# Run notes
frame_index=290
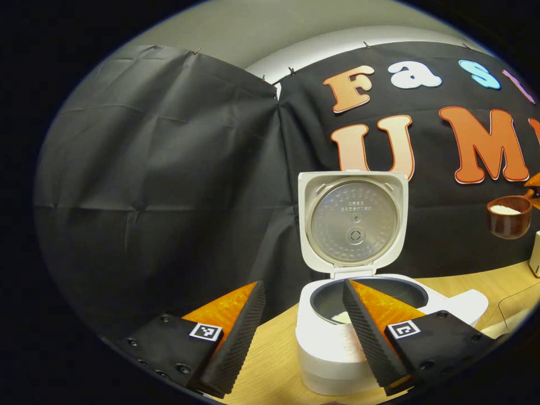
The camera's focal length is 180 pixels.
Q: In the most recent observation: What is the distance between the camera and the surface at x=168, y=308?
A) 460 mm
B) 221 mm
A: A
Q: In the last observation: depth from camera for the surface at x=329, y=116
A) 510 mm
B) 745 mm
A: B
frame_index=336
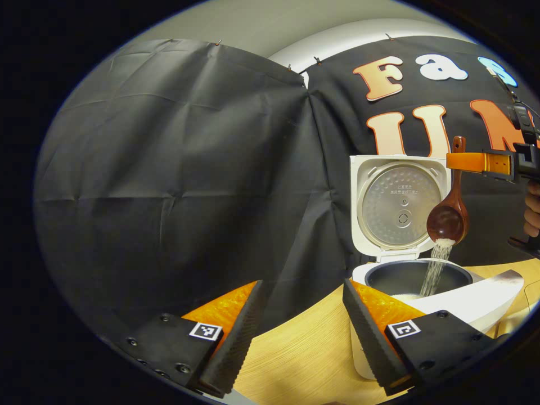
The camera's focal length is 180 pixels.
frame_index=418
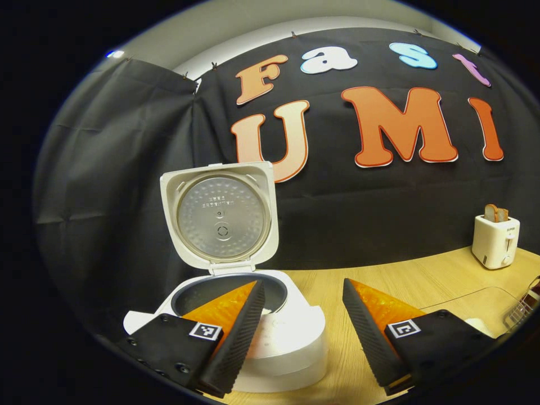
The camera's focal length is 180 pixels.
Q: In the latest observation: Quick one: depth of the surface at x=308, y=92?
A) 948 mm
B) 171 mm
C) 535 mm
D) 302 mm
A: C
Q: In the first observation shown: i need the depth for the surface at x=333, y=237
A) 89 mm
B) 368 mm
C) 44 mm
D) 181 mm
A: B
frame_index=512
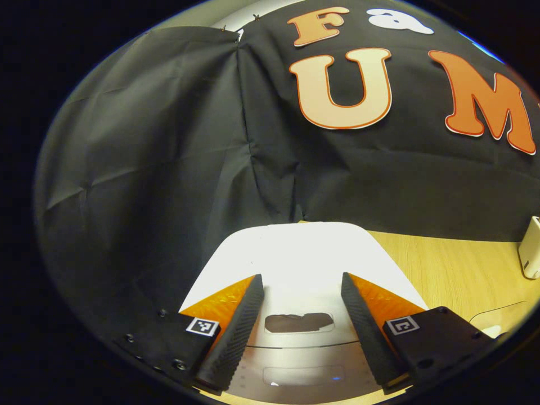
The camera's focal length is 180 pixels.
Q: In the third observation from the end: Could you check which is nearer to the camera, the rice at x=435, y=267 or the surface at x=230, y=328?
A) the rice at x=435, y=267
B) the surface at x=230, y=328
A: B
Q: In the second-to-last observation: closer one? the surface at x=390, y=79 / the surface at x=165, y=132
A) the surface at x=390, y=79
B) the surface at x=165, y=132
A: A
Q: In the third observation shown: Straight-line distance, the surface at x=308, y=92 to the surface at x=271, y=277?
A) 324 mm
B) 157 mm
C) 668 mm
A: C
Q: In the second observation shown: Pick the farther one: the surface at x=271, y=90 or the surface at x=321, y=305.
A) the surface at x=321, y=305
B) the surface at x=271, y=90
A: B
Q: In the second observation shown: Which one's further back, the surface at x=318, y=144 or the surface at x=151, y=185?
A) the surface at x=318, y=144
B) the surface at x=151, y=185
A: A
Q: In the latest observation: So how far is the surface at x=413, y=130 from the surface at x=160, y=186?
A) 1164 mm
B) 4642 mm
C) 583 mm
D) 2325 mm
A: C
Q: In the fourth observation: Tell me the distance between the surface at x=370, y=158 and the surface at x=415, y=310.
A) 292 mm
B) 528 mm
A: A
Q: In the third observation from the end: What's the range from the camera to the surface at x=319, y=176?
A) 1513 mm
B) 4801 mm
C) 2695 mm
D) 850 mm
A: D
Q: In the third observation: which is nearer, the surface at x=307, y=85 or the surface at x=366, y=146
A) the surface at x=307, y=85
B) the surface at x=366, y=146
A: B
